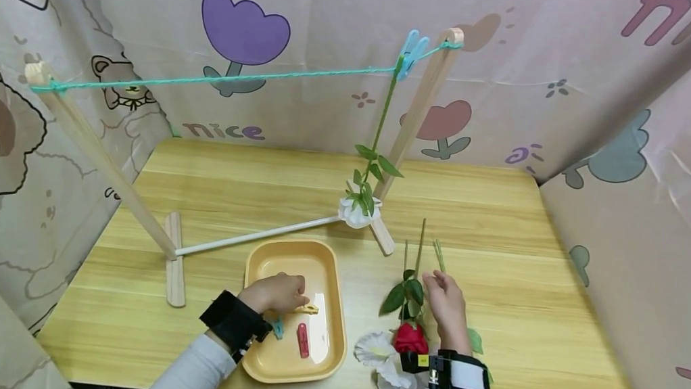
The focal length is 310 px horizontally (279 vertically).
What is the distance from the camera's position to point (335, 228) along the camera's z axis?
2.268ft

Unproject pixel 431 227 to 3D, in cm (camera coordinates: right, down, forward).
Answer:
(18.8, 8.1, 71.5)

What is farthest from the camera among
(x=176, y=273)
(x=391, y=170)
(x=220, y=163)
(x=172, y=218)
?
(x=220, y=163)

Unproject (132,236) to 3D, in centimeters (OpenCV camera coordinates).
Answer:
(-43.7, 9.7, 60.2)

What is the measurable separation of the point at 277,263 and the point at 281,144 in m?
0.35

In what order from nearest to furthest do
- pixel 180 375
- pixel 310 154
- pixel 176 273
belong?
pixel 180 375 → pixel 176 273 → pixel 310 154

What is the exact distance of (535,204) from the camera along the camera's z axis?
0.80 metres

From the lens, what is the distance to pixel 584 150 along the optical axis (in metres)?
0.74

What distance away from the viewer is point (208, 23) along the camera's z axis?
1.558 ft

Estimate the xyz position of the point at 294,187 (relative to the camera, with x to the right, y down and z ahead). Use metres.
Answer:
(-0.124, -0.020, 0.742)

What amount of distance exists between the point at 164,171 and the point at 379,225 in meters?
0.53

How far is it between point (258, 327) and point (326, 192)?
1.291 feet

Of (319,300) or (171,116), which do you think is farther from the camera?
(171,116)

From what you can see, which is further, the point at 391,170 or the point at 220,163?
the point at 220,163

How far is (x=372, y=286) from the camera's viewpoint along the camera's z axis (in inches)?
24.46

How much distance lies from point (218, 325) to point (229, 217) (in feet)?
1.04

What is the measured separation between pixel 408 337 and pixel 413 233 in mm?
260

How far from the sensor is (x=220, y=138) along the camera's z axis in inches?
30.68

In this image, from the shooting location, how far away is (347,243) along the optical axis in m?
0.67

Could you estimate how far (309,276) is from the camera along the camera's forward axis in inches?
23.96

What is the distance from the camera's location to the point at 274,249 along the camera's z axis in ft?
1.93

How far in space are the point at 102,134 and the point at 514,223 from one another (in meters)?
0.91

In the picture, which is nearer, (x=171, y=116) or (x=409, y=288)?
(x=409, y=288)
